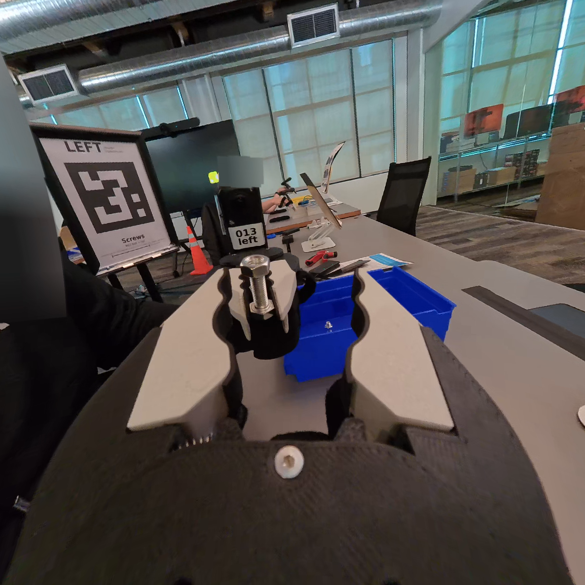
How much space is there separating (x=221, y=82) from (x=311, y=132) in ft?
5.598

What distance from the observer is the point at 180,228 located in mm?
4560

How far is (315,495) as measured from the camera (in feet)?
0.147

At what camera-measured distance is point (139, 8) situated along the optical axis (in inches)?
94.71

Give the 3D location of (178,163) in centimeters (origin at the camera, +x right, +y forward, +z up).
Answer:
(-154.3, 331.9, 174.9)

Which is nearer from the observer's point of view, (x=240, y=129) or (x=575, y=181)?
(x=575, y=181)

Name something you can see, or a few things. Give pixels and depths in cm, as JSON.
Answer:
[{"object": "bolt", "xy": [259, 292], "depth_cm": 16.1}, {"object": "blue bin", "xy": [411, 294], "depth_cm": 51.5}]

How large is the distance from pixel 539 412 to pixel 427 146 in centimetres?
559.6

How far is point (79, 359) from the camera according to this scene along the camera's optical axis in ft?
0.995

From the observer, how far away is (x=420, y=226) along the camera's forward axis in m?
3.767

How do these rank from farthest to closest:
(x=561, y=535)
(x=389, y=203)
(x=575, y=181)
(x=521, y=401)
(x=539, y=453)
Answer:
1. (x=575, y=181)
2. (x=389, y=203)
3. (x=521, y=401)
4. (x=539, y=453)
5. (x=561, y=535)

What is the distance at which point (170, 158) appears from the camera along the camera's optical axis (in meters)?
3.297

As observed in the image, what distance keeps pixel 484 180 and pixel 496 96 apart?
1.302m

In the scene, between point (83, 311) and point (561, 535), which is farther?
point (83, 311)

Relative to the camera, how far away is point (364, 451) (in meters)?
0.051

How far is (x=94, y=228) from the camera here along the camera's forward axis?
574 millimetres

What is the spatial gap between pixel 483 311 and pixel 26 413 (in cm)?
72.6

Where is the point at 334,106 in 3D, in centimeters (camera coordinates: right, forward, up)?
(76.3, 447.2, 339.0)
